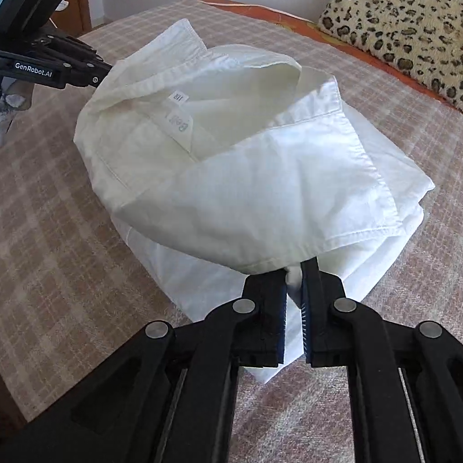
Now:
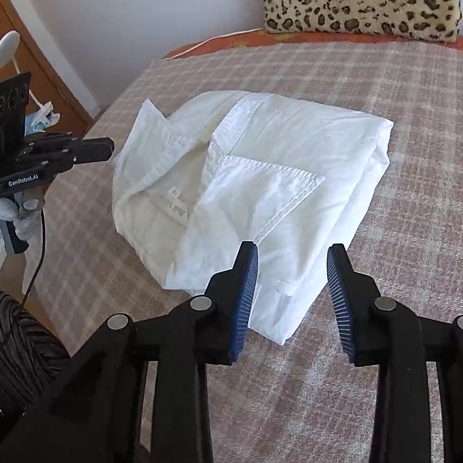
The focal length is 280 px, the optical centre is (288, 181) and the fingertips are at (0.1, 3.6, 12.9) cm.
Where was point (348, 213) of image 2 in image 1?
[375, 262]
